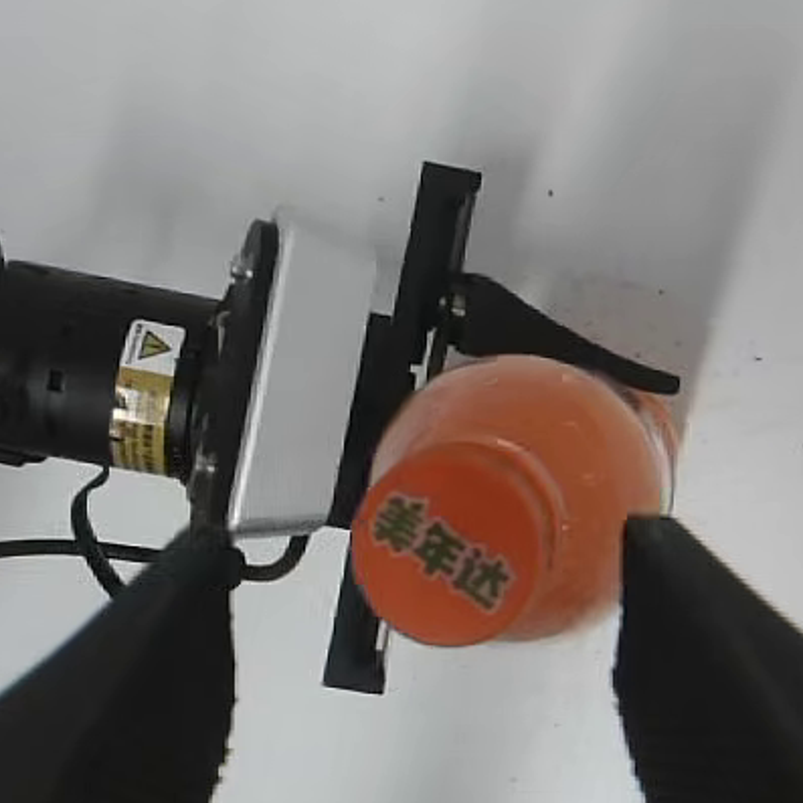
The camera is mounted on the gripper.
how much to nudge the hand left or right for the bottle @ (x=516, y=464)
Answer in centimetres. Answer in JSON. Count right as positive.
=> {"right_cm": 1.4}
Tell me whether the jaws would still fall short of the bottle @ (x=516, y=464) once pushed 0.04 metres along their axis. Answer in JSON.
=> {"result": false}
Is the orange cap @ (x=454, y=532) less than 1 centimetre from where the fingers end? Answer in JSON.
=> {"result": false}
